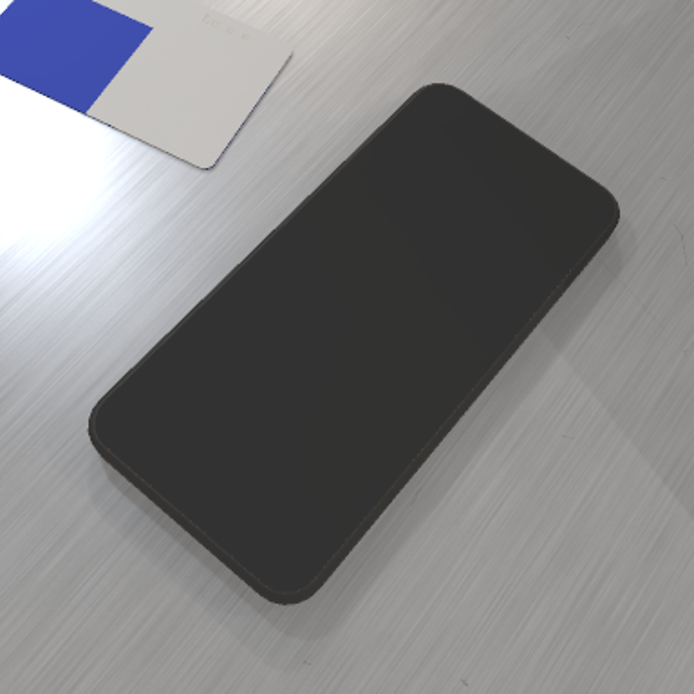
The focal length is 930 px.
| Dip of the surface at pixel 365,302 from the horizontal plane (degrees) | 0 |
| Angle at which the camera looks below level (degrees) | 66 |
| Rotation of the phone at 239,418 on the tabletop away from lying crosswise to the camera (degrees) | 50 |
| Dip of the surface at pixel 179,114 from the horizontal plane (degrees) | 0 |
